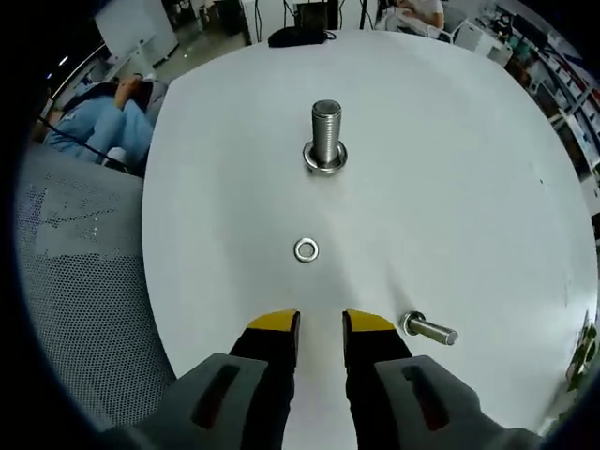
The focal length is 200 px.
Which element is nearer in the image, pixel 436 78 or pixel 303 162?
pixel 303 162

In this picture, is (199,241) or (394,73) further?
(394,73)

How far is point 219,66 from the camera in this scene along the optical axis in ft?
0.826

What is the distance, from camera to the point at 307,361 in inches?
4.94

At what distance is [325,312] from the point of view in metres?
0.137

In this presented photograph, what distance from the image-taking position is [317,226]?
15.6cm

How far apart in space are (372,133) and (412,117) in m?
0.068

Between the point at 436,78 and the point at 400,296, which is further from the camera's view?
the point at 436,78

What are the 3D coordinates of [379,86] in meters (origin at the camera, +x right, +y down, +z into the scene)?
(0.086, -0.184, 0.209)

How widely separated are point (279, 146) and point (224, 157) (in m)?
0.059

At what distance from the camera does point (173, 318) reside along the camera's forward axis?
0.135m

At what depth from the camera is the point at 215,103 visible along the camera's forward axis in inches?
8.33

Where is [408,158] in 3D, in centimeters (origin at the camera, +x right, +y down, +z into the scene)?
(9.2, -6.4, 17.3)

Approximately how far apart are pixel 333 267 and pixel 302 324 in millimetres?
50

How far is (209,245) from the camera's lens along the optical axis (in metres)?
0.154

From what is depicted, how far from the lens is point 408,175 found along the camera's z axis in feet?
0.550

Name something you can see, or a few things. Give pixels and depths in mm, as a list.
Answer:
- white desk (470, 187): 163 mm
- upright threaded stud (326, 137): 128 mm
- washer (306, 249): 151 mm
- loose bolt (428, 329): 95 mm

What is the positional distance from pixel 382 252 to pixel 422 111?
192 mm
